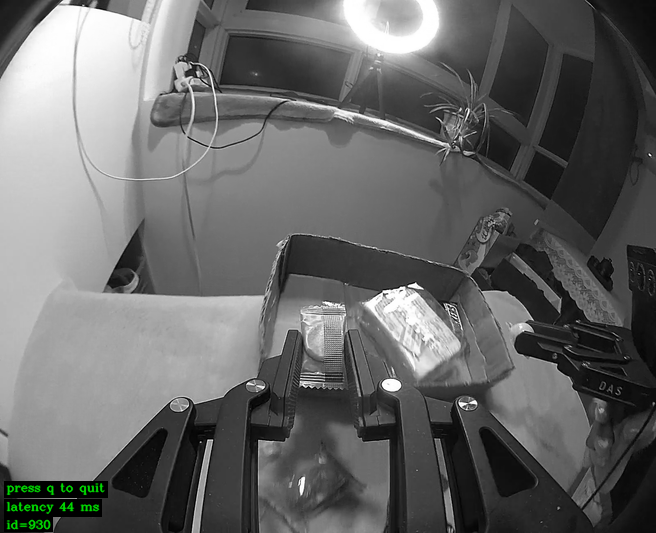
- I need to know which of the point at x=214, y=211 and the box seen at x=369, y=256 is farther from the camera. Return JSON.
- {"value": "point at x=214, y=211"}
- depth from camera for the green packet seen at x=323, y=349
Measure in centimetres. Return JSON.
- {"value_cm": 11.3}
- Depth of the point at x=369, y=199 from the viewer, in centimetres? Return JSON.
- {"value_cm": 68.2}
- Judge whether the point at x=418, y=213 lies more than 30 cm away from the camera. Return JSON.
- {"value": true}
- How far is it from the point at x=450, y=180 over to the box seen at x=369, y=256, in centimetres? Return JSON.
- {"value_cm": 57.7}
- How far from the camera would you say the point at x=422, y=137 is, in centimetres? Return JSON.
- {"value_cm": 58.2}
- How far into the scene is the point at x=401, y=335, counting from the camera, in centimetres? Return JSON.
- {"value_cm": 24.1}
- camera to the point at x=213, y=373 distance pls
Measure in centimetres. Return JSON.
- {"value_cm": 20.2}
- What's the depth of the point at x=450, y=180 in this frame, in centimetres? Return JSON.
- {"value_cm": 68.6}
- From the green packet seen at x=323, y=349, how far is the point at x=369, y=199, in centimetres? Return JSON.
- {"value_cm": 63.1}
